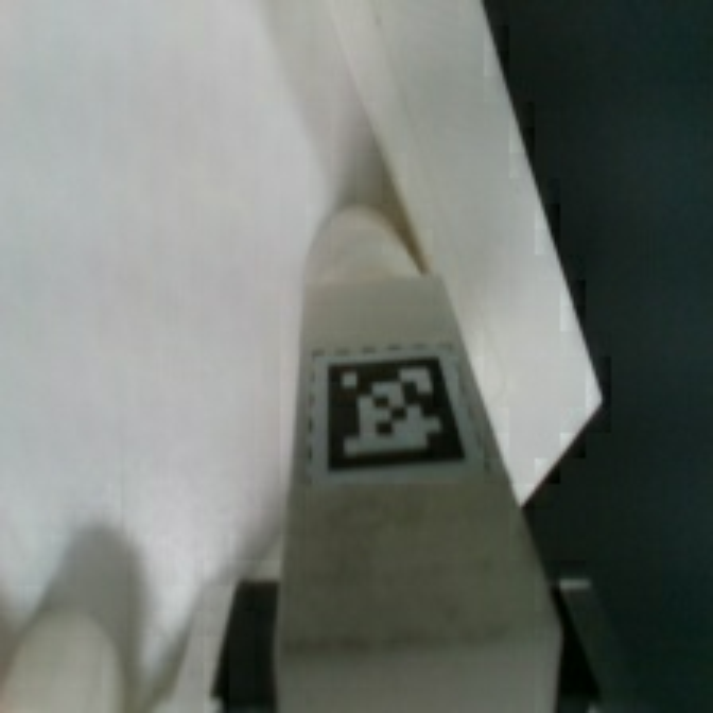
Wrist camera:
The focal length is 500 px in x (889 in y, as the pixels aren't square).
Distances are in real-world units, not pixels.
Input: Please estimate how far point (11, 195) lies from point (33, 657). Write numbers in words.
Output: seven centimetres
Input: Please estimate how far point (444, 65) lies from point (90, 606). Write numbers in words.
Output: fourteen centimetres
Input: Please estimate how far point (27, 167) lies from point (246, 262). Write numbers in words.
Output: six centimetres
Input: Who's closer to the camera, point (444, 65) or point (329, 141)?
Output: point (444, 65)
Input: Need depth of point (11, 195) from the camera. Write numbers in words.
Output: thirteen centimetres
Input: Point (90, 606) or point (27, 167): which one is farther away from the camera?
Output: point (90, 606)
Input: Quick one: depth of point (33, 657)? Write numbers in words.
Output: fourteen centimetres
